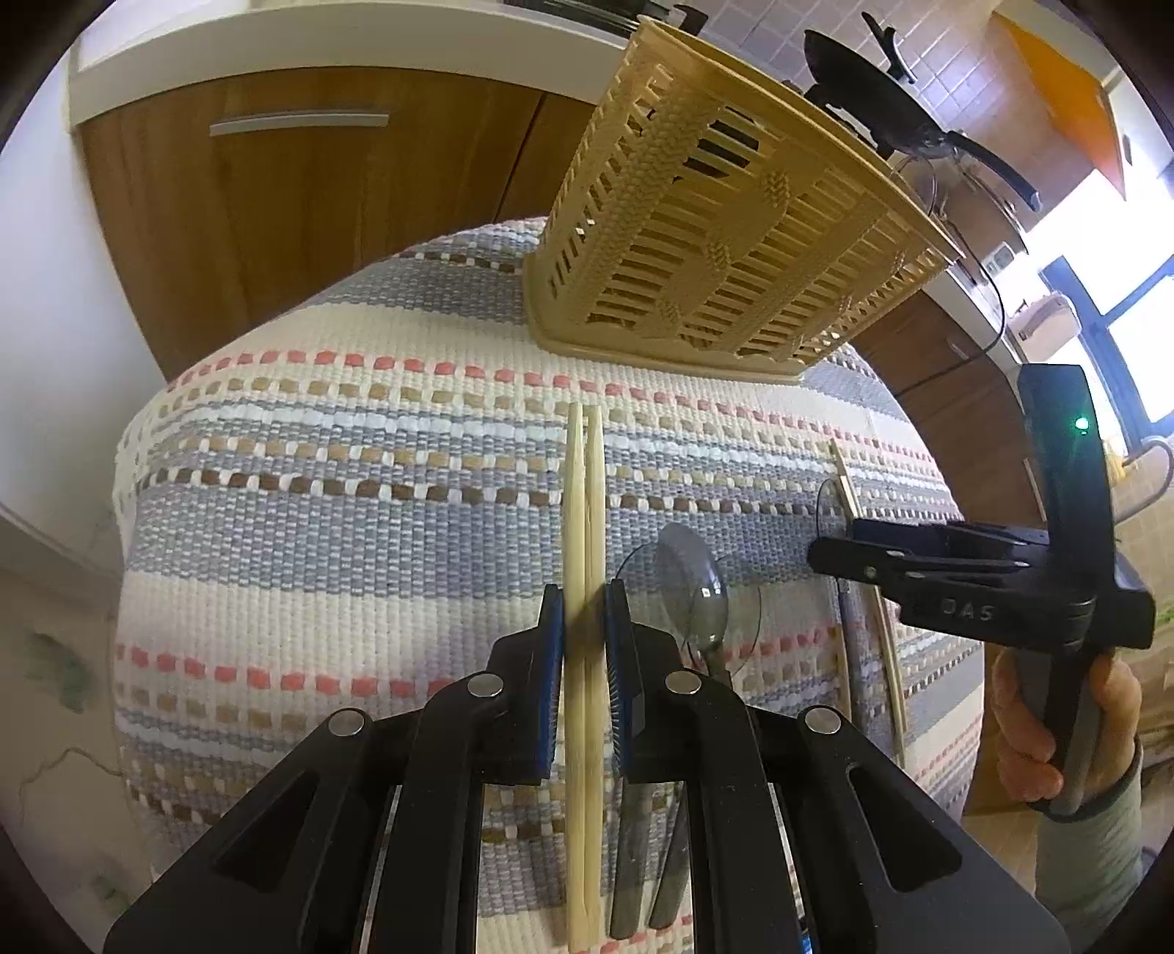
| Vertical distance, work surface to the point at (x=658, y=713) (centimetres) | 9.1 |
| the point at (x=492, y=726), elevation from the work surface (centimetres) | 8.0 |
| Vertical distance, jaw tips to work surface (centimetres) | 3.4 |
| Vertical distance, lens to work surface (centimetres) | 15.9 |
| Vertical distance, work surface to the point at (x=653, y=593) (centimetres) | 0.0 |
